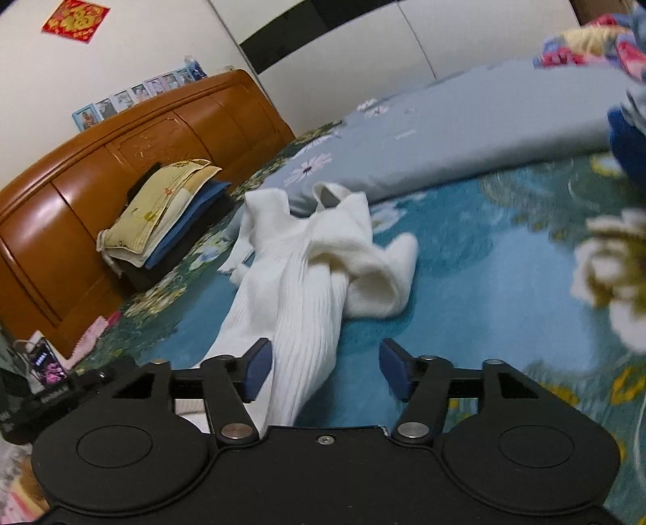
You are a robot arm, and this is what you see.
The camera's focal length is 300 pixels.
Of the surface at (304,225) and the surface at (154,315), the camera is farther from the surface at (154,315).
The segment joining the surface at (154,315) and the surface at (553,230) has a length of 72.2 cm.
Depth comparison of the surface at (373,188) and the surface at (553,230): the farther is the surface at (373,188).
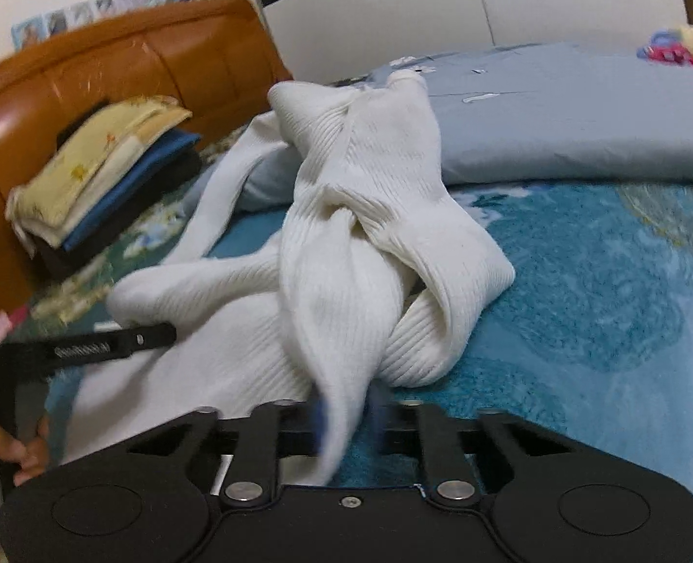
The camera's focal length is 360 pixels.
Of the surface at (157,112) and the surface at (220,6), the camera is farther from the surface at (220,6).
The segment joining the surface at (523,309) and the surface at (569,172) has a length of 16.8 cm.
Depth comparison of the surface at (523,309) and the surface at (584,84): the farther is the surface at (584,84).
